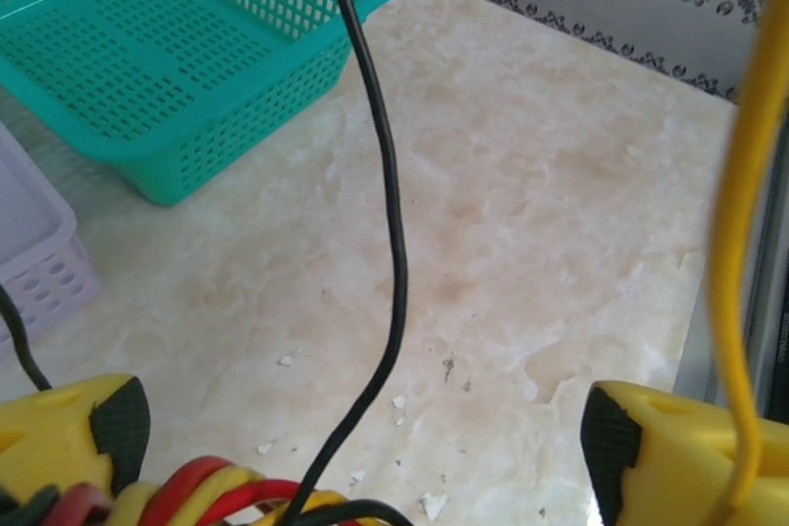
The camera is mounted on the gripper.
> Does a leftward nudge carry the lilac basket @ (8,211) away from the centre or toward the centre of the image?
Away from the centre
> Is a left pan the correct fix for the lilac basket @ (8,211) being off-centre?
Yes
